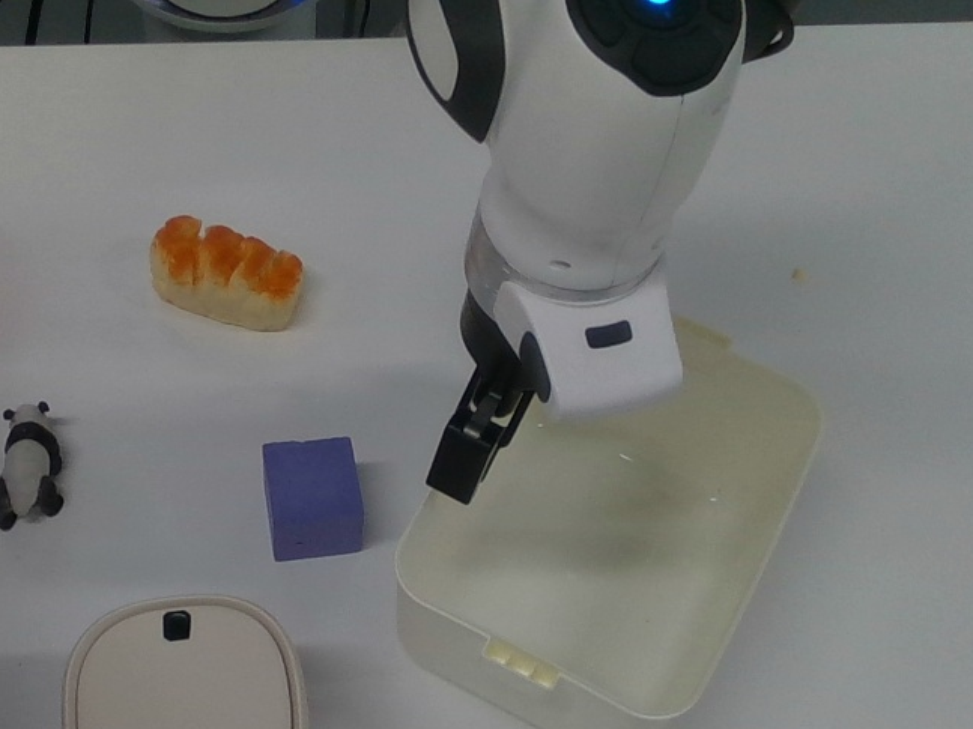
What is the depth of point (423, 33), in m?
0.59
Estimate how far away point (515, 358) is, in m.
0.67
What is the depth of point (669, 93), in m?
0.49
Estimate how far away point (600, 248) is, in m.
0.57
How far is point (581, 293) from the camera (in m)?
0.60
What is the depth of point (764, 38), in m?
0.60
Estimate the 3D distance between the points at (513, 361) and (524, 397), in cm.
5.5
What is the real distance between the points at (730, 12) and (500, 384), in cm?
23.5
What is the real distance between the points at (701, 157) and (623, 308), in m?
0.09
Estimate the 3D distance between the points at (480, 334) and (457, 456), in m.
0.07
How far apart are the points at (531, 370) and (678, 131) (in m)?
0.14
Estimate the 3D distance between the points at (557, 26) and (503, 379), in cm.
22.0
